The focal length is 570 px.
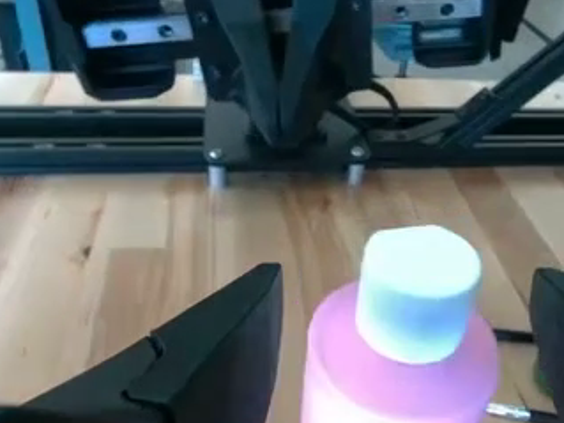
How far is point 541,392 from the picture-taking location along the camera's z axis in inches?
11.38

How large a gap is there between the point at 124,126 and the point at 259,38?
0.297 metres

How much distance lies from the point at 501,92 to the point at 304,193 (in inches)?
7.04

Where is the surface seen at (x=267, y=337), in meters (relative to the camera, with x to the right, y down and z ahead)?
(-0.002, 0.020, 0.094)

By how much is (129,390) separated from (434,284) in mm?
76

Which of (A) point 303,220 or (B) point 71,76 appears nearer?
(A) point 303,220

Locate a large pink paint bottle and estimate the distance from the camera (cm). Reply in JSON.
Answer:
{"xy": [391, 367], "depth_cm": 13.0}

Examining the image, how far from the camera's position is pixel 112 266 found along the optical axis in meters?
0.369

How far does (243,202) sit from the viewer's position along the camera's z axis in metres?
0.427

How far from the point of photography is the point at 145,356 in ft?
0.242

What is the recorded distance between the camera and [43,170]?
448mm

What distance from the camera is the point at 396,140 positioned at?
1.498ft

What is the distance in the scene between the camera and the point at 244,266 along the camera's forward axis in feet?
1.215

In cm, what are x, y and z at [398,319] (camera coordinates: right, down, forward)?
(2.6, 2.4, 12.5)

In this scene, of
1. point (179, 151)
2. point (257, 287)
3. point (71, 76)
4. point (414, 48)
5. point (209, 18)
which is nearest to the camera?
point (257, 287)

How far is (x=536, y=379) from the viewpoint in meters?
0.295

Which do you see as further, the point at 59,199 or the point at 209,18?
the point at 59,199

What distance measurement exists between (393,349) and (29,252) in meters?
0.309
